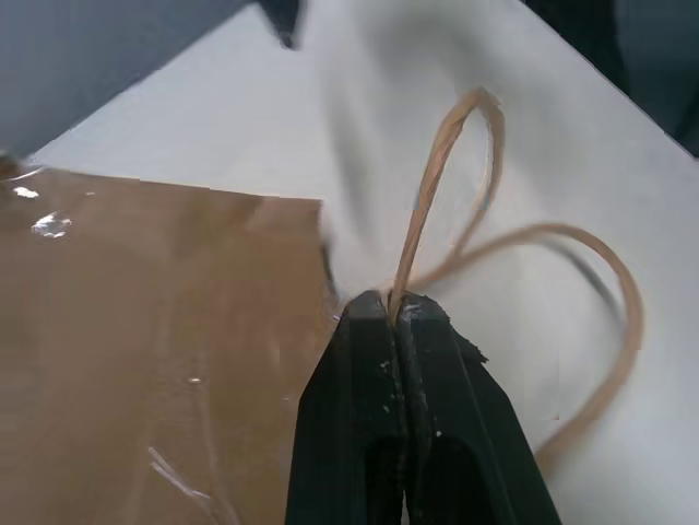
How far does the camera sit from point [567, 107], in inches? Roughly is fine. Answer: Point [567, 107] sits about 7 in away.
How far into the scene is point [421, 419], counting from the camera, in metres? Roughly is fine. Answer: That's 0.06 m.
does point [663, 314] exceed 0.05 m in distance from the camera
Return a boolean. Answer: true
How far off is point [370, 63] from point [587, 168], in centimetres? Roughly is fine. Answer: Straight line: 16 cm.
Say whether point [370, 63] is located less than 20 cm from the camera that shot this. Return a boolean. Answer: false
